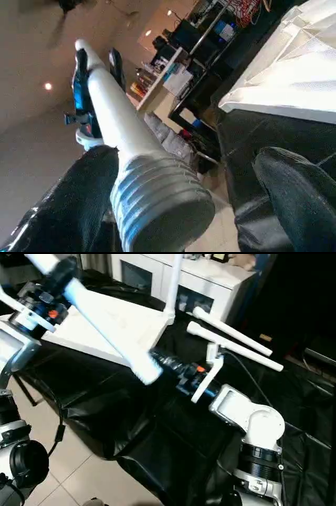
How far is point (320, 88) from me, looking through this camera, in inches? Around 11.4 inches.
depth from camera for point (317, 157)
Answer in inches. I'd say 9.9 inches.
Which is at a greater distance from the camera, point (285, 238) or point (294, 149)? Point (294, 149) sits farther back.
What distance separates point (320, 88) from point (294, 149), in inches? That's roughly 3.7 inches.
